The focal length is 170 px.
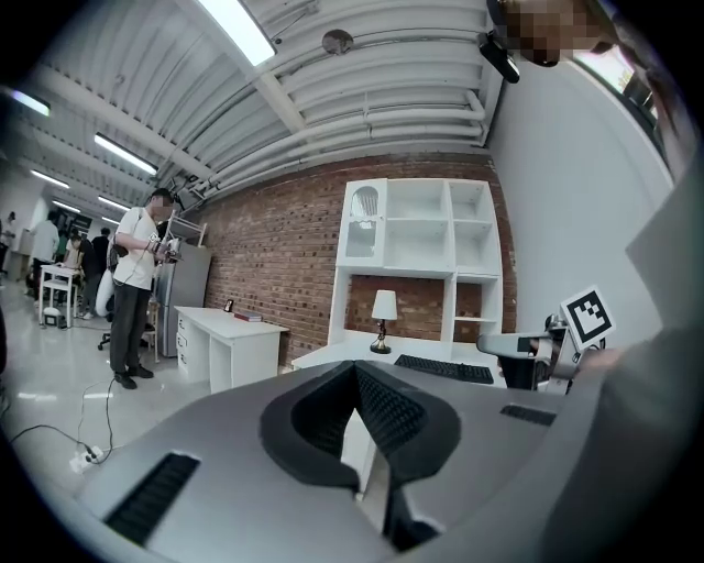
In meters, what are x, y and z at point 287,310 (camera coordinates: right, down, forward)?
(-0.600, 0.275, 1.472)

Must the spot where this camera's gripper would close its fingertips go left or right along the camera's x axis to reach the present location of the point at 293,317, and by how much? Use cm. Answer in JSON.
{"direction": "left", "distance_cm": 54.6}

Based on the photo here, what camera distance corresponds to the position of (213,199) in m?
2.31

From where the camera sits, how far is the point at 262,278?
1.62 m

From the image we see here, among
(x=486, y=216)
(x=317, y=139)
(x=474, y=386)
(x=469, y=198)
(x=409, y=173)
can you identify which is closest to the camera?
(x=474, y=386)

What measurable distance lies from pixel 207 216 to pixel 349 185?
2827 millimetres

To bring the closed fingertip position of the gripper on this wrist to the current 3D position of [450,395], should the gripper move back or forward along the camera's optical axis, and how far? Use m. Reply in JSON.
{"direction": "back", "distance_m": 0.051}

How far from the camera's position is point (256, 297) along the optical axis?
1.61 m

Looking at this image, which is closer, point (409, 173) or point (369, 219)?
point (369, 219)

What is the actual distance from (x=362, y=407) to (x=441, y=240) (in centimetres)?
123.8

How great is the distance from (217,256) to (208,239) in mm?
530

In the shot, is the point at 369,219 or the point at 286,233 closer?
the point at 369,219

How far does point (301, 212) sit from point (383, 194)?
938 mm

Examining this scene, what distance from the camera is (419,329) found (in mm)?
1133

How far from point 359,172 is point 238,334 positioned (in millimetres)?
1751

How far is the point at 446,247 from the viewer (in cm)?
96.5

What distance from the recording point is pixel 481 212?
0.95m

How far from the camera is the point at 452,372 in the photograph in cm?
59.4

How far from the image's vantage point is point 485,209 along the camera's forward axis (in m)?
0.88

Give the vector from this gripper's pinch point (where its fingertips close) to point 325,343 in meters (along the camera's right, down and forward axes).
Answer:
(-0.235, 0.469, 1.215)

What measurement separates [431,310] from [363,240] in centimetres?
69.8

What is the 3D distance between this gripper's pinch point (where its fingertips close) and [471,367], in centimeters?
79.7

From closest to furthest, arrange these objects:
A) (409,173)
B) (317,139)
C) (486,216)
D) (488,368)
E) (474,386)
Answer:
(474,386)
(488,368)
(486,216)
(409,173)
(317,139)

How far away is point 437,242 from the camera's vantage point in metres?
1.12

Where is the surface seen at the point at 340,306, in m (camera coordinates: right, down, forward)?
(-0.082, 0.173, 1.125)

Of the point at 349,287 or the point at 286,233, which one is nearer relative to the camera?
the point at 349,287

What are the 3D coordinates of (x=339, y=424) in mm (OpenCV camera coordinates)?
(-8, 89, 84)
